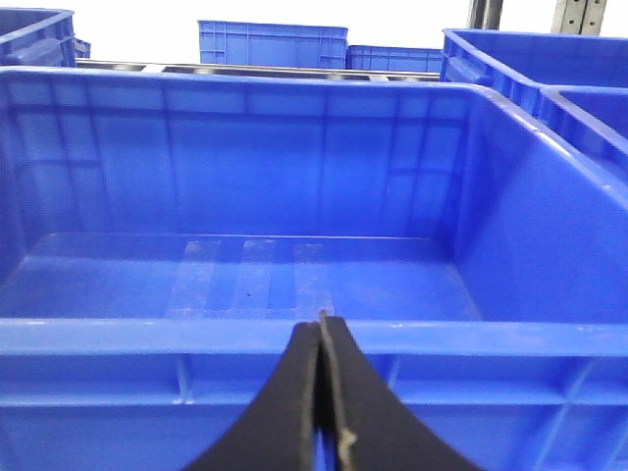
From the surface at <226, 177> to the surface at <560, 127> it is 29 centimetres.
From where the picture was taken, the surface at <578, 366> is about 16 centimetres away.
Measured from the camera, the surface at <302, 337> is 10 centimetres away.
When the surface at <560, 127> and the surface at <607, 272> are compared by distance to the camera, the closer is the surface at <607, 272>.
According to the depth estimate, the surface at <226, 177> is 46 centimetres from the camera.
